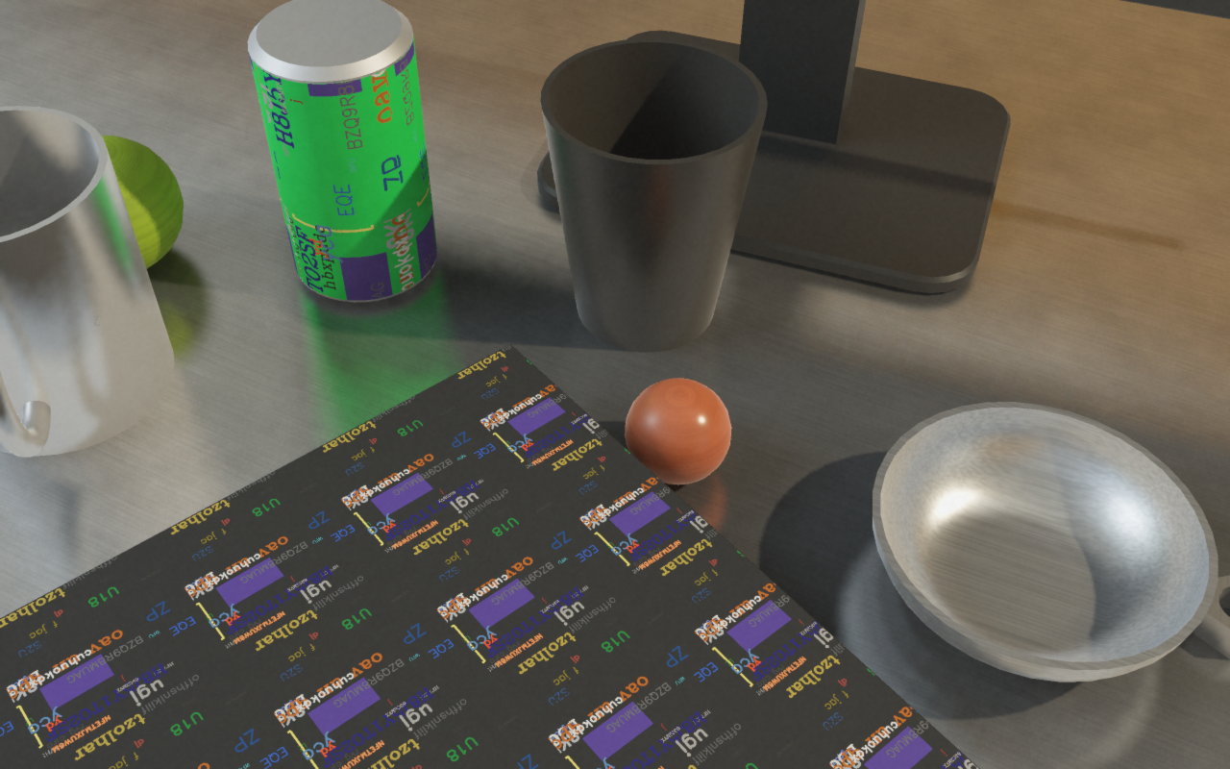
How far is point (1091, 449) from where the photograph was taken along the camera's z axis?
485 mm

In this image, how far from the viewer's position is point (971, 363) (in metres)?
0.55

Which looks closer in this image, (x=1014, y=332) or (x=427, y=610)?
(x=427, y=610)

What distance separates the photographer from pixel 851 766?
37.4 cm

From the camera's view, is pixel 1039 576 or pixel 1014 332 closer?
pixel 1039 576

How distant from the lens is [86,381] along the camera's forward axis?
49.3cm

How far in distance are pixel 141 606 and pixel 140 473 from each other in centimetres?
10.7

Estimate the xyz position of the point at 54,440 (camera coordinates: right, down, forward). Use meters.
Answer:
(-0.224, 0.022, 0.505)

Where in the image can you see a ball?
(678,431)

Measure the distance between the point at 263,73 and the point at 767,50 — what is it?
0.833ft

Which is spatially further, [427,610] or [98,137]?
[98,137]

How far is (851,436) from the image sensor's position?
523 mm

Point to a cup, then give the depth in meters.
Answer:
[651,210], 0.488 meters

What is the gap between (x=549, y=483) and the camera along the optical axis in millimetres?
448

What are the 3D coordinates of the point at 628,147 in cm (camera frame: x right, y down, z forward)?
(0.6, -10.4, 55.9)

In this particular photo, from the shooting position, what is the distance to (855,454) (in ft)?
1.69

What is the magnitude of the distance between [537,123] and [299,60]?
0.20 metres

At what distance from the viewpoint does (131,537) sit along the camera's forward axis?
1.581 feet

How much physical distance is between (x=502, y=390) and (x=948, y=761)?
0.21m
